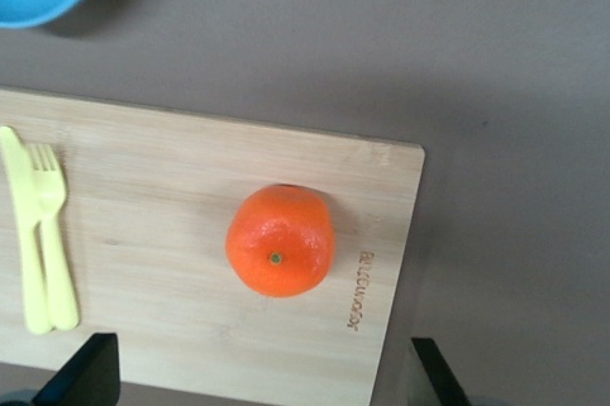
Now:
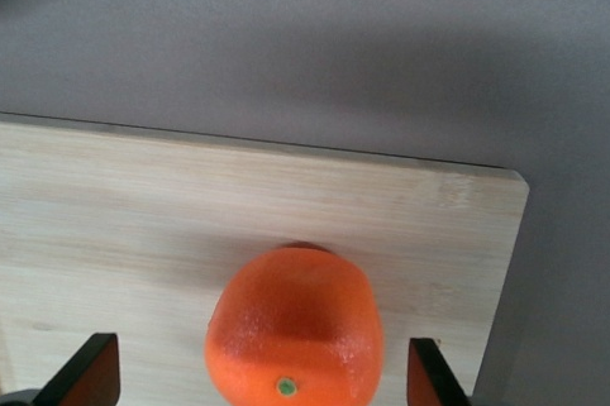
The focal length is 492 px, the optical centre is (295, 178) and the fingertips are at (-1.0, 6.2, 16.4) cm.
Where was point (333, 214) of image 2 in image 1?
[306, 167]
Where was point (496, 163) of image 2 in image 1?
[408, 140]
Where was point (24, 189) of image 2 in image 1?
[111, 146]
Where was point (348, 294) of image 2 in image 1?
[313, 210]
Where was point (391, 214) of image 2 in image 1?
[342, 167]
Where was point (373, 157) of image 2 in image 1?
[332, 132]
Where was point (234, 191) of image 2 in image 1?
[246, 151]
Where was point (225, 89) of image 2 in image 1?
[243, 88]
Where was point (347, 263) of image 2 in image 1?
[314, 196]
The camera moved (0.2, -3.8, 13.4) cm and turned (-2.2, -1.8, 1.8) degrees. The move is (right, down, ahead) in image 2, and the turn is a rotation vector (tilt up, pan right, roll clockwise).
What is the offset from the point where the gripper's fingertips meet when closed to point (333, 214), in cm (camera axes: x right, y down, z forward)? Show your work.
In image 1: (306, 167)
Lens distortion: small
Corrected for the turn = (306, 167) rotated by (2.2, 1.8, -1.8) degrees = (321, 147)
Parallax in y = 147 - 214 = -67 px
Pixels from centre = 147 - 178 = -31 px
Depth = (focal length * move down - pixels from centre * move ahead) / parallax = (492 * (-3.8) - (-31) * 13.4) / (-67) = (-1869.6 - (-415.4)) / (-67) = -1454.2 / (-67) = 21.7 cm
Right of the camera = (x - centre x) * depth / focal length = (333 - 295) * 21.7 / 492 = 1.7 cm
Down from the camera = (y - centre y) * depth / focal length = (214 - 178) * 21.7 / 492 = 1.6 cm
From the fingertips = (right, down, depth) - fingertips = (1.7, 1.6, 21.7) - (-1.0, 6.2, 16.4) = (2.7, -4.6, 5.3) cm
If I closed now, would that point be between the fingertips? no
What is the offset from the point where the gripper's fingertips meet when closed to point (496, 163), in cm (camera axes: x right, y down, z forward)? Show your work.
In image 1: (408, 140)
Lens distortion: small
Corrected for the turn = (408, 140) rotated by (2.2, 1.8, -1.8) degrees = (423, 117)
Parallax in x = 423 - 496 = -73 px
Pixels from centre = 423 - 295 = 128 px
Depth = (focal length * move right - pixels from centre * move ahead) / parallax = (492 * 0.2 - 128 * 13.4) / (-73) = (98.4 - 1715.2) / (-73) = -1616.8 / (-73) = 22.1 cm
Right of the camera = (x - centre x) * depth / focal length = (496 - 295) * 22.1 / 492 = 9.0 cm
Down from the camera = (y - centre y) * depth / focal length = (163 - 178) * 22.1 / 492 = -0.7 cm
From the fingertips = (right, down, depth) - fingertips = (9.0, -0.7, 22.1) - (-1.0, 6.2, 16.4) = (10.0, -6.9, 5.7) cm
If I closed now, would that point be between the fingertips? no
